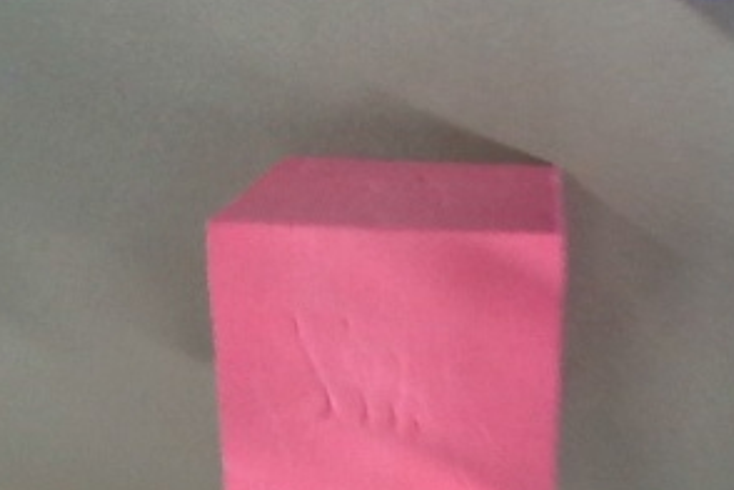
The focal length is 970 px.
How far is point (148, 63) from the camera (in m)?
0.22
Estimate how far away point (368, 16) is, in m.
0.21
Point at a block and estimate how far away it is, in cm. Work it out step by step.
Pixel: (385, 293)
Edges: (216, 344), (560, 357)
Span in the image = √((560 − 216)² + (357 − 344)²) = 344 px
Actual span ≈ 6.0 cm
Distance = focal length × actual span / span in the image = 970 × 6.0 / 344 = 16.9 cm
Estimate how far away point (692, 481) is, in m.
0.24
